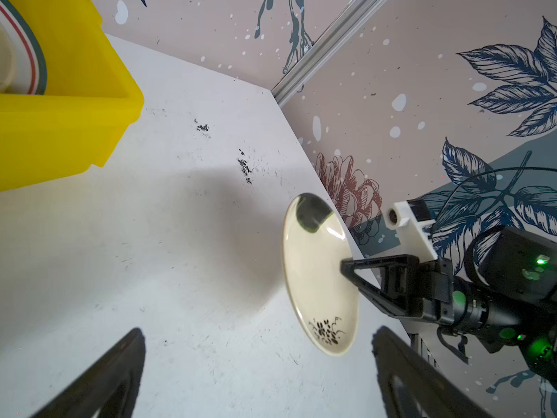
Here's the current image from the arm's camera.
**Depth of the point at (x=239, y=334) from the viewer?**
256 mm

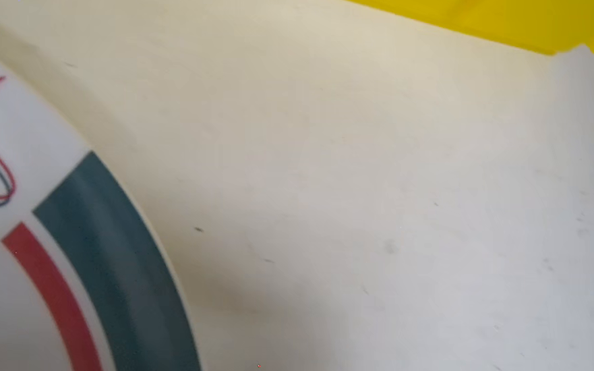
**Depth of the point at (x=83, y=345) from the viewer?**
100 mm

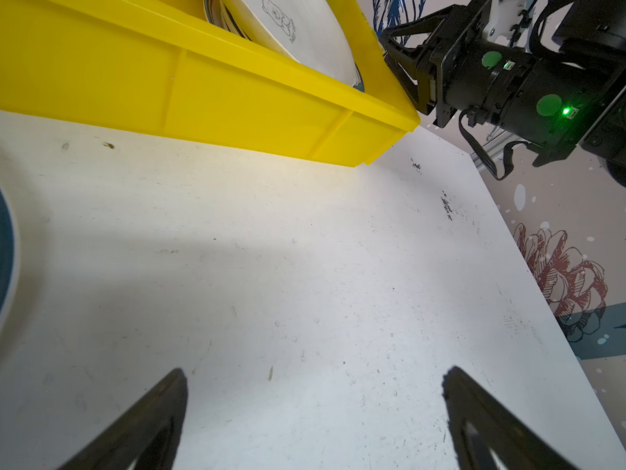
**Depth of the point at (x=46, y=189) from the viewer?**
156 mm

